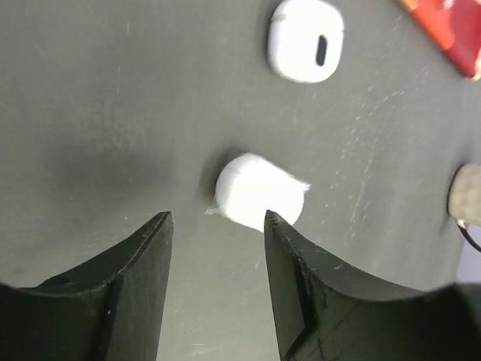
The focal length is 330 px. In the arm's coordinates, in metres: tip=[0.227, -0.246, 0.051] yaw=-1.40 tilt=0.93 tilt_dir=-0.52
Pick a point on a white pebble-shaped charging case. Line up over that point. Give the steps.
White pebble-shaped charging case: pixel (307, 25)
Going straight down, the gripper lands at: (171, 202)
Offset right in the image ~ 0.072 m
Offset up in the image ~ 0.094 m
Image right, in the arm's axes = (cos(yaw), sin(yaw)) = (cos(-1.40), sin(-1.40)) = (0.170, -0.985)
Image up, in the arm's axes = (-sin(yaw), cos(yaw)) = (0.985, 0.170)
Move = offset right * image right + offset up * image up = 0.072 * (0.170, -0.985) + 0.094 * (0.985, 0.170) = (0.105, -0.055) m
Target = tip + move = (0.227, -0.246) + (0.105, -0.055) = (0.332, -0.301) m
Distance to move = sqrt(0.105**2 + (-0.055)**2) = 0.119 m
Already lined up (within 0.02 m)? 0.119 >= 0.02, so no
